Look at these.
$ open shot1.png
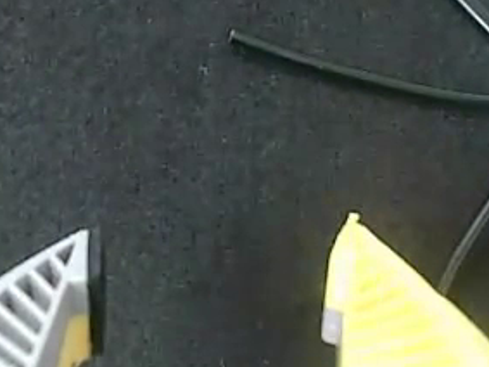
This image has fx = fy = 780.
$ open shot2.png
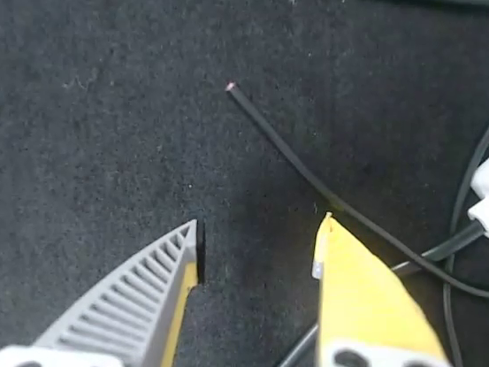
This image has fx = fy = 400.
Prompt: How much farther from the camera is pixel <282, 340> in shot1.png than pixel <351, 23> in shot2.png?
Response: 1.7 in

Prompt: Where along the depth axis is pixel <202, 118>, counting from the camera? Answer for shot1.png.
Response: 7.8 in

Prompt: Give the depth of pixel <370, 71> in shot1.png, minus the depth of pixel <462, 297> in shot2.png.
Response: 2.4 in

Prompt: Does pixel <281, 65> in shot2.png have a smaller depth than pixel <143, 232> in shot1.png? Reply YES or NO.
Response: YES

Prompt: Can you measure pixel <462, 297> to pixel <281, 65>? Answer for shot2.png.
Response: 4.1 in

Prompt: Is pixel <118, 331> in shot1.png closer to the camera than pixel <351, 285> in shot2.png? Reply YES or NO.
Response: NO

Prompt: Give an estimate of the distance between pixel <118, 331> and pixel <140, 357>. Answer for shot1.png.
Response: 0.3 in

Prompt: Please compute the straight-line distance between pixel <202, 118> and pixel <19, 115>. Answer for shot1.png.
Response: 1.8 in

